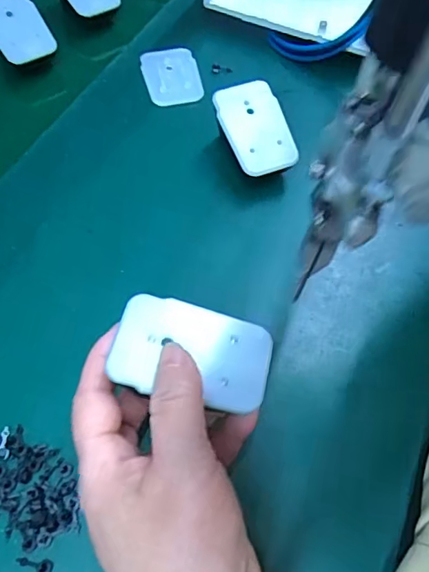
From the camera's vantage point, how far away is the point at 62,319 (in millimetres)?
328

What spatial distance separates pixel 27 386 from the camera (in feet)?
0.99

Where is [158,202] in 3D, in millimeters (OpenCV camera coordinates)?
(-41, -61, 378)

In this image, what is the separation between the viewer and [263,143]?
36.0cm

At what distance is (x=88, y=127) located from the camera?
16.13 inches

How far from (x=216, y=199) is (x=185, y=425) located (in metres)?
0.22

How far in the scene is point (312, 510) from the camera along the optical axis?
274 millimetres

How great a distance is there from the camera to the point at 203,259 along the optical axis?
0.35 metres

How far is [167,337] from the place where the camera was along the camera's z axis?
238mm

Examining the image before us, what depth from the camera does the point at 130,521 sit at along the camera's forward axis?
18.8 centimetres

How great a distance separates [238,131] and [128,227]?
0.10 metres

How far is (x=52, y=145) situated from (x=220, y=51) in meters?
0.17

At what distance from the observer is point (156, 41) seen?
456mm

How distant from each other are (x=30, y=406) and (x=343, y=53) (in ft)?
1.20

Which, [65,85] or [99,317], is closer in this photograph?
[99,317]

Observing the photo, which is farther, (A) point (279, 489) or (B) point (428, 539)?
(A) point (279, 489)

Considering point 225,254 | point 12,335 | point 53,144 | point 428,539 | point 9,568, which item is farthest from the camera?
point 53,144

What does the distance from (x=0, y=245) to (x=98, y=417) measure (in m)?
0.18

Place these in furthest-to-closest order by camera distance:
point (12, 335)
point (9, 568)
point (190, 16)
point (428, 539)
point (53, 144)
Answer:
point (190, 16)
point (53, 144)
point (12, 335)
point (9, 568)
point (428, 539)

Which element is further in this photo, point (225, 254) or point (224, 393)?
point (225, 254)

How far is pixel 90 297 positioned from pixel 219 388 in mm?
141

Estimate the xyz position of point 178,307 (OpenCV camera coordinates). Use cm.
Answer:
(-1.7, 1.0, 24.7)

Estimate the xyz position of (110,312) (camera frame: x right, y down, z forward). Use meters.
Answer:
(-0.066, 0.016, 0.330)
